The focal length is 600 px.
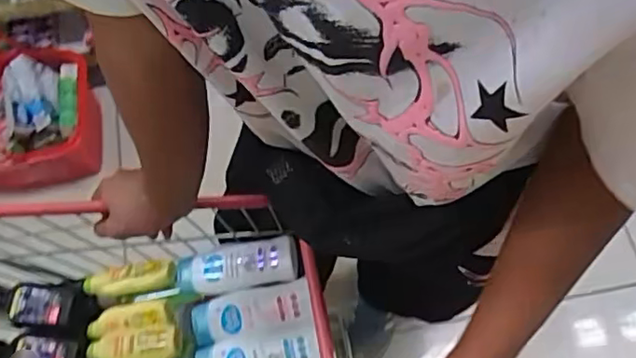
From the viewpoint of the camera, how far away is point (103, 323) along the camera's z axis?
2.850 feet

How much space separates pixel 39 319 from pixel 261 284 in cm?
33.3

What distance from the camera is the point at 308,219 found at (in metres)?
0.520

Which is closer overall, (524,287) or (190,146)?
(524,287)

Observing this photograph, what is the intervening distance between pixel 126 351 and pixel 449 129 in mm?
665

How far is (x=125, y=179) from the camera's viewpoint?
652 millimetres

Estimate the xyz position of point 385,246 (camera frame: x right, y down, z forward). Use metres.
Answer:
(0.056, 0.056, 0.495)

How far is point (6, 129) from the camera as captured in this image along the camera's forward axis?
1.457 meters

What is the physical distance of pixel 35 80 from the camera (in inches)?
59.24

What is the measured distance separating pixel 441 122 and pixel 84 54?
58.36 inches

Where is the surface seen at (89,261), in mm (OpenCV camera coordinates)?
(-319, 116, 845)

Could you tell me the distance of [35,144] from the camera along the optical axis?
148.5 cm

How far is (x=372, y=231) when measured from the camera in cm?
49.8

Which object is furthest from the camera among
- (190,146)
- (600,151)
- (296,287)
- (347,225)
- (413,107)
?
(296,287)

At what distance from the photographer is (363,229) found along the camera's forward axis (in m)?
0.501

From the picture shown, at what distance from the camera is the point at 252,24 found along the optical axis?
14.48 inches

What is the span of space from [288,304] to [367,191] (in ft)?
1.102

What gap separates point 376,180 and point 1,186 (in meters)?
1.306

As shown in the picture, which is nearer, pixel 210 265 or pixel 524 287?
pixel 524 287

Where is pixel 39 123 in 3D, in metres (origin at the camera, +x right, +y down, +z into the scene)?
(-0.668, -0.133, 1.449)

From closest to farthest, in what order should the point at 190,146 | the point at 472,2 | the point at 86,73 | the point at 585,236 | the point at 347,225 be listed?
the point at 472,2, the point at 585,236, the point at 347,225, the point at 190,146, the point at 86,73

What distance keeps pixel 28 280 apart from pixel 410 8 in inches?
33.43

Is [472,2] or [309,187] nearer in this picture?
[472,2]
